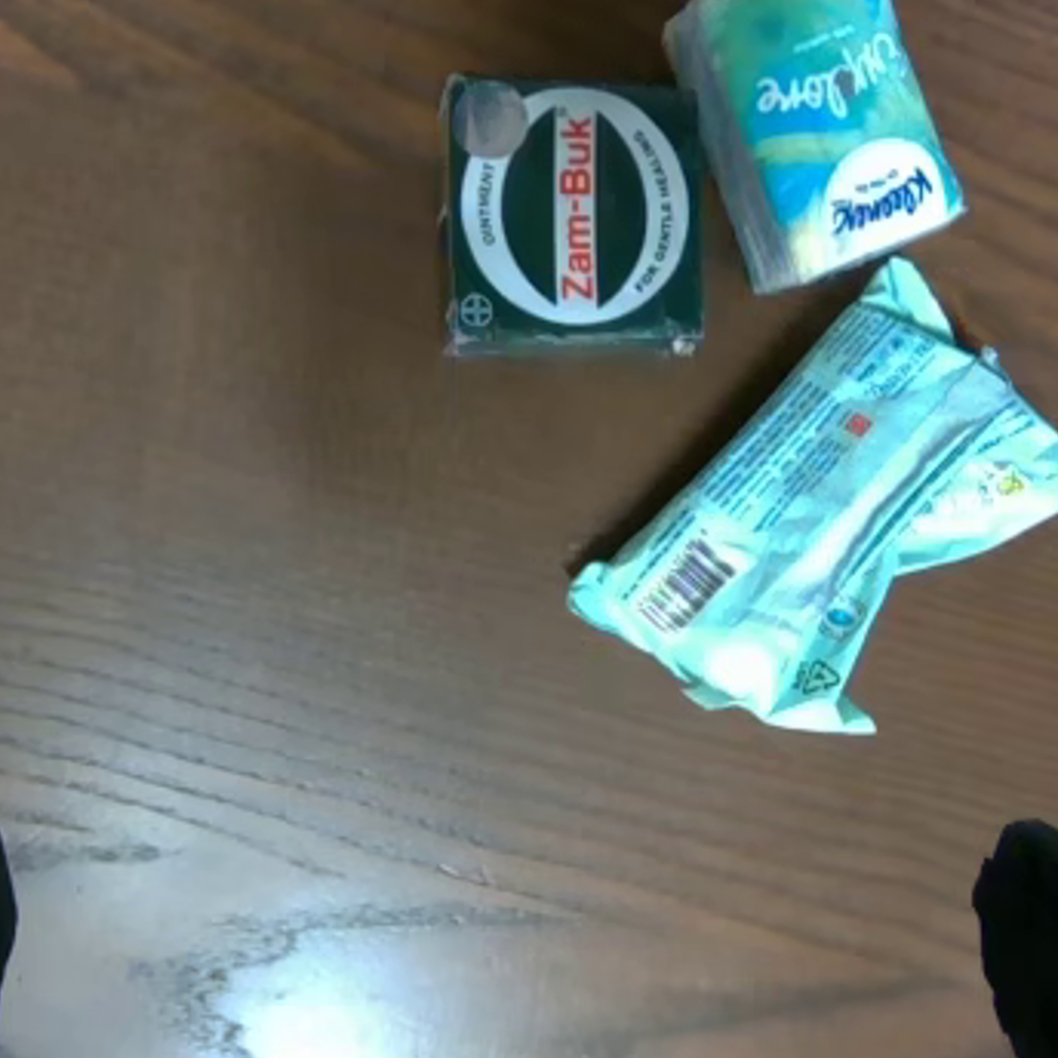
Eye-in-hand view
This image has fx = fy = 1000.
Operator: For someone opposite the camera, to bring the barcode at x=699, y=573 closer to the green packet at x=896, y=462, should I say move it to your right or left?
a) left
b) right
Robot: a) left
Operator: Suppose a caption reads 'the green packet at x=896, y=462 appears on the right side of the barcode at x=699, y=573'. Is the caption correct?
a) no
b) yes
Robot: b) yes
